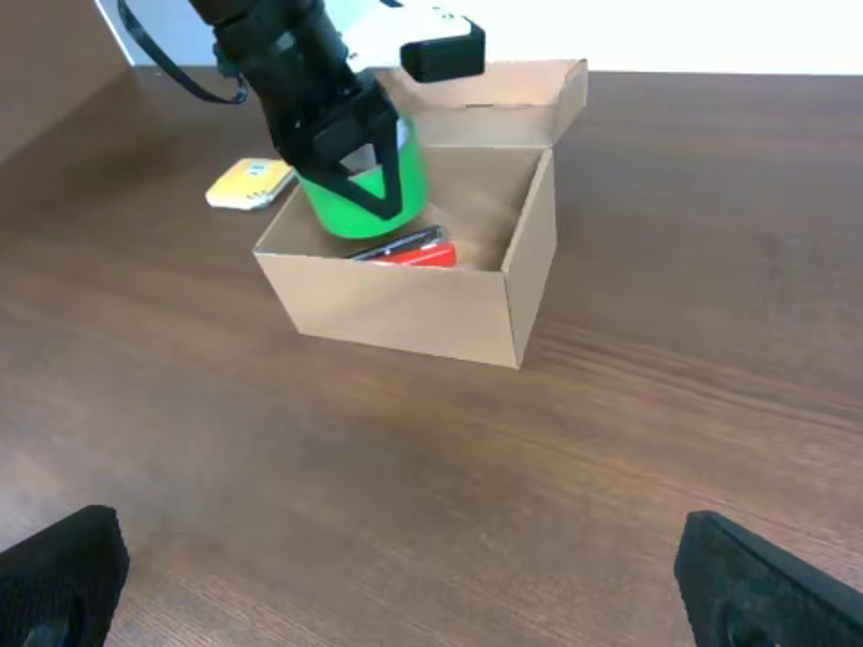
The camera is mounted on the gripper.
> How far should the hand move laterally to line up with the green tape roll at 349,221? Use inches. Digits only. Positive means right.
-1.6
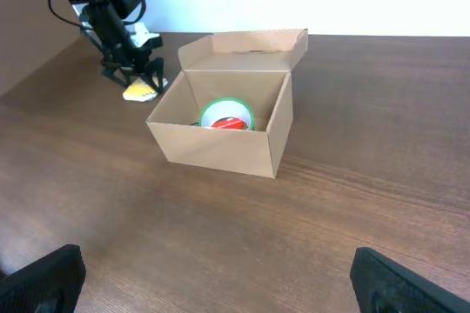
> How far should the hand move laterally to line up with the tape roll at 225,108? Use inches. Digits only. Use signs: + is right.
+0.4
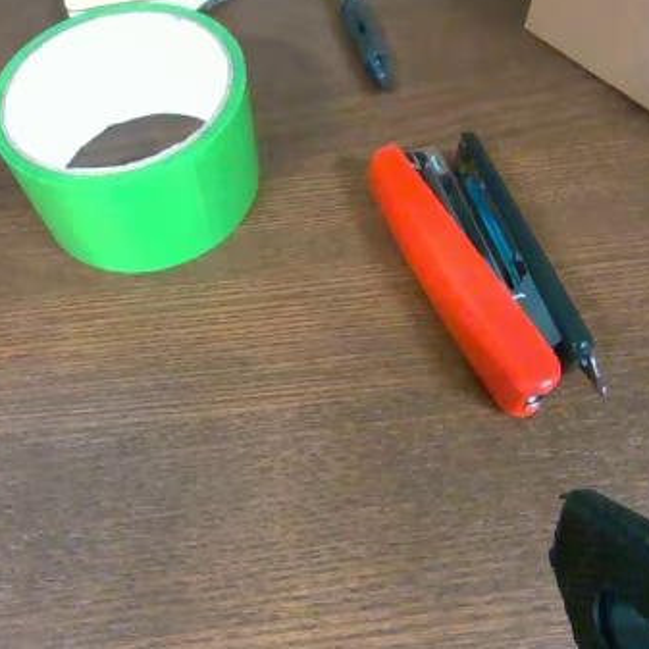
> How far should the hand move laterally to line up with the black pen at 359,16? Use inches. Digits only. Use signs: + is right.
+1.8
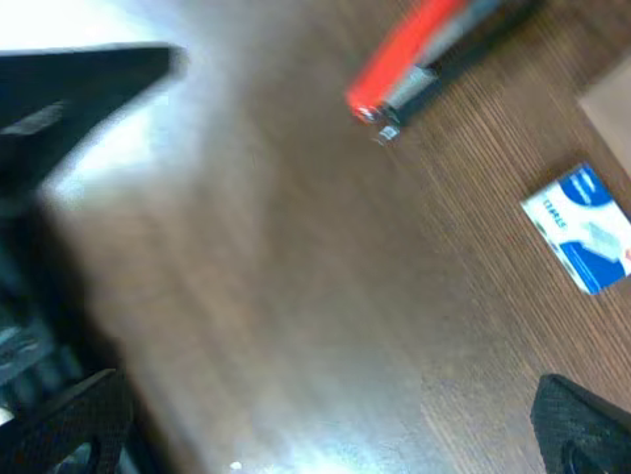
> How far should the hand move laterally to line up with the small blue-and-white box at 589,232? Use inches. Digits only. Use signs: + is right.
+4.6
